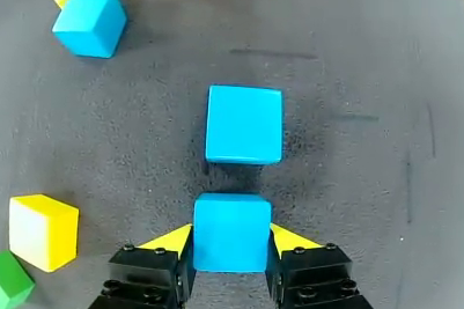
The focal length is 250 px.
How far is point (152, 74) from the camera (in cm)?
12.6
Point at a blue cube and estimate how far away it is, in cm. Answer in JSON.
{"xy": [232, 222], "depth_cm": 8.8}
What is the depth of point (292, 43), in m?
0.137
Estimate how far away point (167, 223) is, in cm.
11.5
